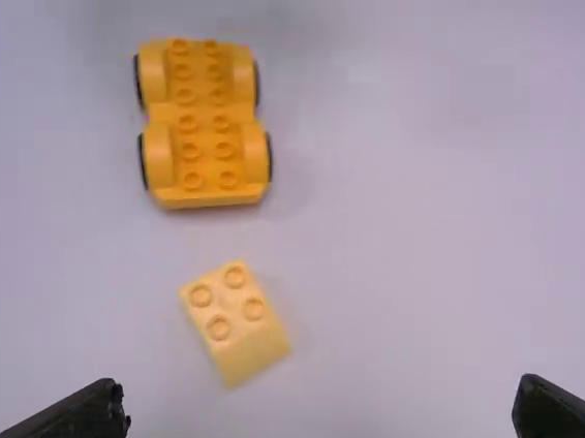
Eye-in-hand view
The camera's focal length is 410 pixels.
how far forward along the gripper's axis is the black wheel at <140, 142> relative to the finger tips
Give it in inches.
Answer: roughly 4.5 inches
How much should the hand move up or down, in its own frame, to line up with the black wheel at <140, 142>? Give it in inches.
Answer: up by 1.5 inches
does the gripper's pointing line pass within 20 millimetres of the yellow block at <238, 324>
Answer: no
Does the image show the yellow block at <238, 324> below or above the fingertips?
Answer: above
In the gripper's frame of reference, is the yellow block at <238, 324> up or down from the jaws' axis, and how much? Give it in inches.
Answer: down by 1.1 inches
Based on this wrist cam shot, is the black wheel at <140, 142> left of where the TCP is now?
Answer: yes
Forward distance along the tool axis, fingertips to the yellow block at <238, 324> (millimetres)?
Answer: roughly 68 millimetres
